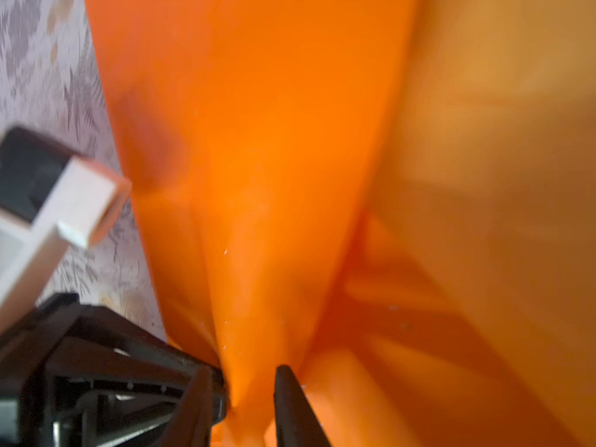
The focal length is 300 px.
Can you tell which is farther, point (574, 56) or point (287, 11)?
point (287, 11)

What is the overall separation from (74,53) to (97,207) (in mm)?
259

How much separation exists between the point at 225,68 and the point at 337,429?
0.145 metres

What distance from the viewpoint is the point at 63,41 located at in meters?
0.267

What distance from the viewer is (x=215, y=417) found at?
5.50 inches

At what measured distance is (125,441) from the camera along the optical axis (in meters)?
0.127

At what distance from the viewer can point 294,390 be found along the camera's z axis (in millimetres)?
81

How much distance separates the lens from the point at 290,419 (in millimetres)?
72

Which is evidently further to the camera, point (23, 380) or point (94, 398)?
point (94, 398)

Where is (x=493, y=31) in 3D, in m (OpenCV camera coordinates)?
(0.047, -0.045, 0.082)

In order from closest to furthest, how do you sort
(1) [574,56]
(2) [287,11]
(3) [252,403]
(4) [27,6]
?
(1) [574,56], (2) [287,11], (3) [252,403], (4) [27,6]

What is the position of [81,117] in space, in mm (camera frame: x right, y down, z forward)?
(-206, -95, 247)

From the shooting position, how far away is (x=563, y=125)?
8.1 centimetres

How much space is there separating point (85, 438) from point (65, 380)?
3.0cm

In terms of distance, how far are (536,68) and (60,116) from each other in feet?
1.209

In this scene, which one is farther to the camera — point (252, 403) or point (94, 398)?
point (252, 403)

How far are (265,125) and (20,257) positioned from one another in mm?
105

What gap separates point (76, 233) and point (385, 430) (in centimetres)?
13.5

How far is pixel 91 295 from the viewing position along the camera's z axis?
23.7 centimetres

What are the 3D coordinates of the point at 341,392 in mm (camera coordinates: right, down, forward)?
(15, 62, 122)

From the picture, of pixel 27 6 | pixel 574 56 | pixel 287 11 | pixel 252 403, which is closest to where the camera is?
pixel 574 56

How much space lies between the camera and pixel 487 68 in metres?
0.083

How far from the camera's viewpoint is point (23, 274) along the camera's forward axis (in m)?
0.097
